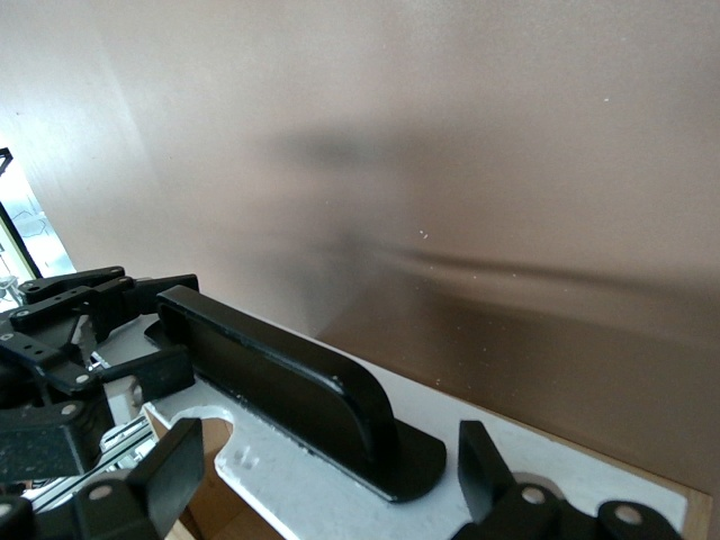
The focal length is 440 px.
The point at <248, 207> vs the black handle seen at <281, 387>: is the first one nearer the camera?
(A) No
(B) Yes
A
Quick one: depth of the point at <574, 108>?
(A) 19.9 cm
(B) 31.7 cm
A
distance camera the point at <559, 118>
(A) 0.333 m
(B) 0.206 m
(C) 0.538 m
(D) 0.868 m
B
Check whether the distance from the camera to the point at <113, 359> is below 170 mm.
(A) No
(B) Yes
A
